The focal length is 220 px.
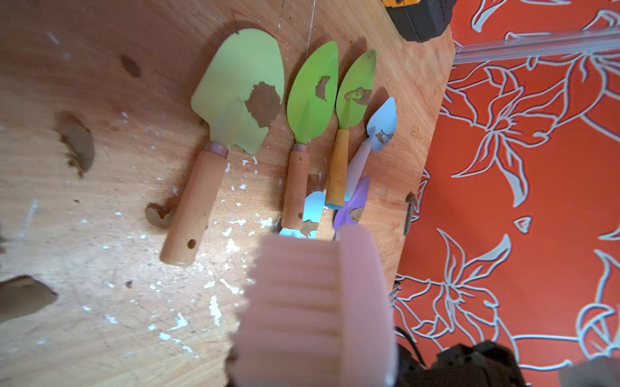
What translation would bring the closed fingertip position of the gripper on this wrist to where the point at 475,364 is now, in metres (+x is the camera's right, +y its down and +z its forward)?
(0.102, 0.054, 0.041)

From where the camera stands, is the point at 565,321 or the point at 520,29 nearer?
the point at 565,321

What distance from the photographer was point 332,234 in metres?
0.356

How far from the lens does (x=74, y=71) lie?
12.0 centimetres

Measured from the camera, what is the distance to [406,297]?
0.736 m

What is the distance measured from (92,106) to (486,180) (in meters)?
0.807

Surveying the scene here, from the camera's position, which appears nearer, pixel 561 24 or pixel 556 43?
pixel 561 24

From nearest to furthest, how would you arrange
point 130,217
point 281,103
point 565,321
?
point 130,217
point 281,103
point 565,321

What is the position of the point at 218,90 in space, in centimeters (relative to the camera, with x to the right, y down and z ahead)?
(-7.7, -7.4, 17.7)

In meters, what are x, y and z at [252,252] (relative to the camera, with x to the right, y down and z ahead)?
(-0.067, 0.067, 0.239)

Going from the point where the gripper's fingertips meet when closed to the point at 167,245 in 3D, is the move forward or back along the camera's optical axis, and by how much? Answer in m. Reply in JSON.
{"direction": "forward", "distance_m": 0.053}

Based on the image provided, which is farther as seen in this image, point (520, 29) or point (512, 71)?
point (512, 71)

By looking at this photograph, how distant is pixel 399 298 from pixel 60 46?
87.9 centimetres

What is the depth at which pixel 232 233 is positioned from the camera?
217mm

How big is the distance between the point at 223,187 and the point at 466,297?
2.453 ft

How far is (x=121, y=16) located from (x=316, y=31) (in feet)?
0.574

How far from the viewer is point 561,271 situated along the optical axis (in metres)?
0.522

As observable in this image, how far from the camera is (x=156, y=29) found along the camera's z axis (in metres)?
0.141

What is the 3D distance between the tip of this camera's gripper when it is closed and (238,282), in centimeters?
16.7

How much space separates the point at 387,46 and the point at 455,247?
1.915 feet

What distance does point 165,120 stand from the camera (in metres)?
0.156

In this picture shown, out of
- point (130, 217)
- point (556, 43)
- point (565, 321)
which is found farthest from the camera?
point (556, 43)

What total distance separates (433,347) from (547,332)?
29.83 inches

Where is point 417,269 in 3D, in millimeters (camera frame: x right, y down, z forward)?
(344, 256, 722)

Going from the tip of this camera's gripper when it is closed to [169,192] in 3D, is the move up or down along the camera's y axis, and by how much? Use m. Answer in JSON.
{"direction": "up", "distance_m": 0.047}

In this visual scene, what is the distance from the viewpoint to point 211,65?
0.169m

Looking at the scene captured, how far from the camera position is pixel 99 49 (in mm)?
125
